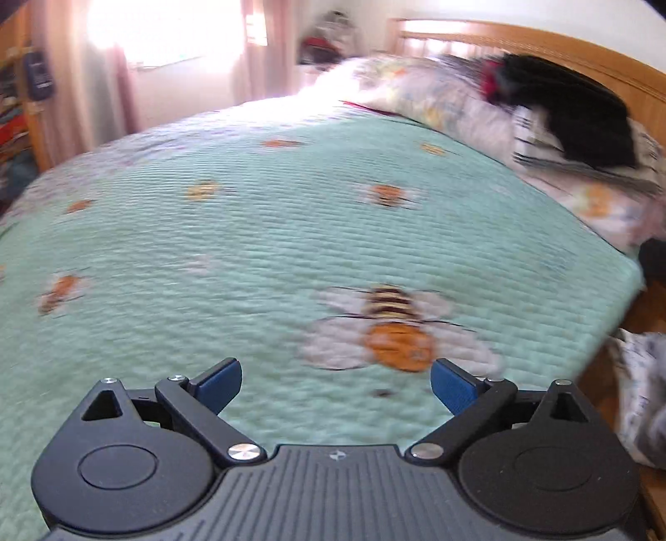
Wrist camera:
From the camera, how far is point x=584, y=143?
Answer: about 45.0 centimeters
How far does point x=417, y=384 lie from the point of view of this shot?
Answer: about 23.6 centimeters
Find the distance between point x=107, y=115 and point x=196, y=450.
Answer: about 248.2 centimeters
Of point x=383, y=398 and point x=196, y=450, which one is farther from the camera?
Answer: point x=383, y=398
